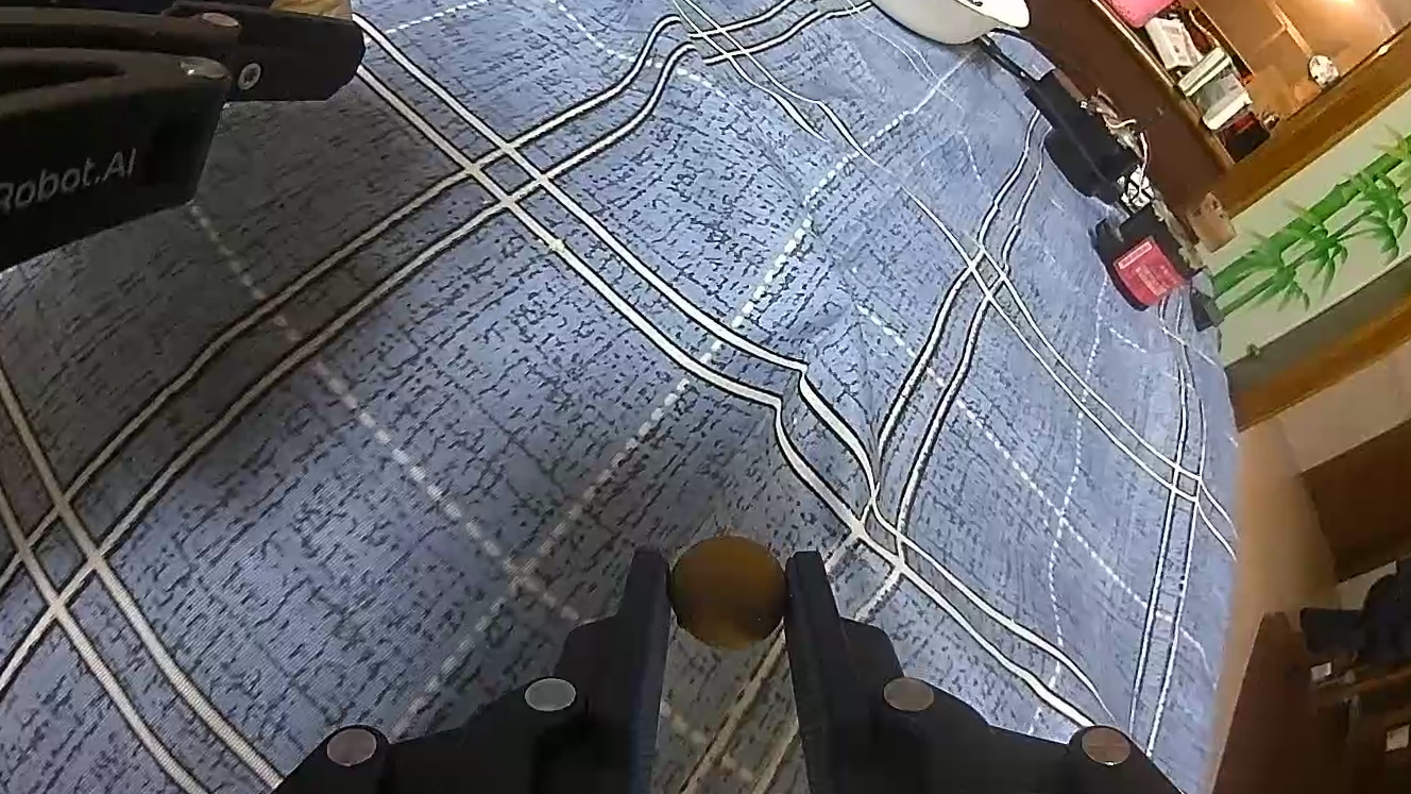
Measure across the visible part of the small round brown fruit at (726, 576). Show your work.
True span ≈ 2.2 cm
Edge pixels: (722, 533), (735, 651)
Span in the image = √((735 - 722)² + (651 - 533)²) = 119 px
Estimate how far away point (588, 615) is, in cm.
13.3
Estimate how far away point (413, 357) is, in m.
0.140
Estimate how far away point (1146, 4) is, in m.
0.525
